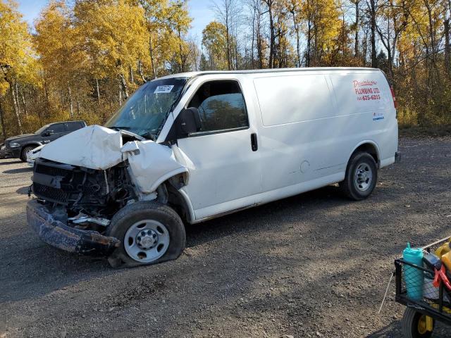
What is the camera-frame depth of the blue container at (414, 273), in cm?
251.4
